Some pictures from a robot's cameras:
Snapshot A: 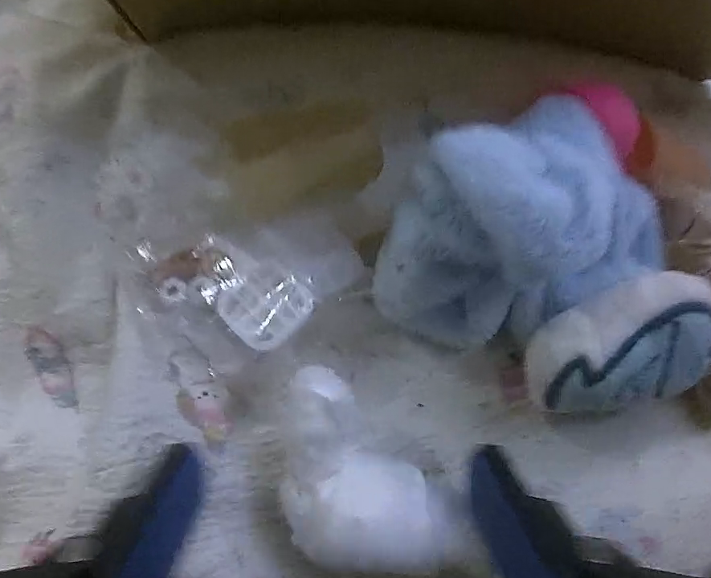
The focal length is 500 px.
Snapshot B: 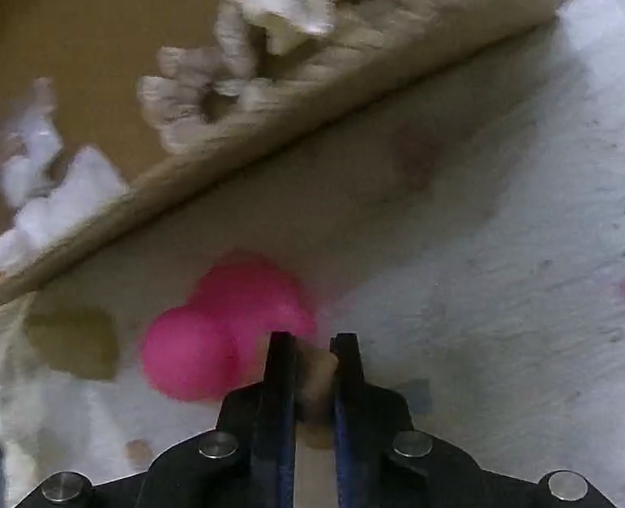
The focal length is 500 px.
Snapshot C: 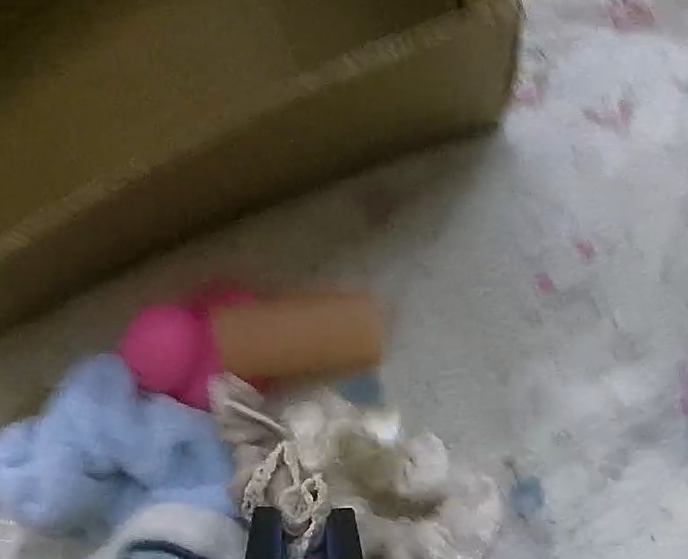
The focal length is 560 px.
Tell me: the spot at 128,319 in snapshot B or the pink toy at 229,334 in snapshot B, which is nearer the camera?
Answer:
the pink toy at 229,334 in snapshot B
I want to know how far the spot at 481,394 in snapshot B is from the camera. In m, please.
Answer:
approximately 0.116 m
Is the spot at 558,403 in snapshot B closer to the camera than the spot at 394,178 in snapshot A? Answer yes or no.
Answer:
yes
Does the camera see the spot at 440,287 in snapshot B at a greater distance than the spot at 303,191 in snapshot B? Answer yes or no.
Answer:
no
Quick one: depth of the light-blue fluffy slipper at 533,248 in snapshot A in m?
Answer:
approximately 0.101 m
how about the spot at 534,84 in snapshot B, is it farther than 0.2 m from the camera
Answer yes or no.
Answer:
no
